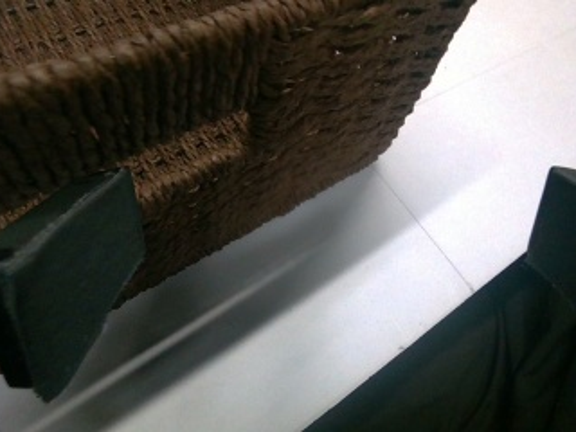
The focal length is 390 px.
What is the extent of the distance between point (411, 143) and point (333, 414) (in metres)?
0.151

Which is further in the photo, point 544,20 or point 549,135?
point 544,20

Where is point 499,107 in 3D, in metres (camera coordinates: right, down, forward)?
(0.140, -0.072, 0.250)

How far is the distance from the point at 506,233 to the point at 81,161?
0.208 m

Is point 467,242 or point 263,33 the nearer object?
point 263,33

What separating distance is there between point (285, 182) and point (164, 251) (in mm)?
53

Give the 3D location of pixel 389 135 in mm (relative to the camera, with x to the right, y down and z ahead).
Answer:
(50, -39, 187)

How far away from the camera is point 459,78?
0.843 feet

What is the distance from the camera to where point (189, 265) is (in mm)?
176

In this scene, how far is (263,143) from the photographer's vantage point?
122 millimetres

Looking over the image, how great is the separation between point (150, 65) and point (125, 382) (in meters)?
0.128

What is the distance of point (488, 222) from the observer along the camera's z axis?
20.8 centimetres

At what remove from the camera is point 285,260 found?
0.184m

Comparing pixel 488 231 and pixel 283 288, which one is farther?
pixel 488 231

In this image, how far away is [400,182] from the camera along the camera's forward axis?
212 mm

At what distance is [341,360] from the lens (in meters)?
0.167

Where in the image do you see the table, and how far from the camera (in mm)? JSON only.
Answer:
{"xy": [515, 126], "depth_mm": 244}

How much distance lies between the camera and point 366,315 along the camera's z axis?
0.581ft
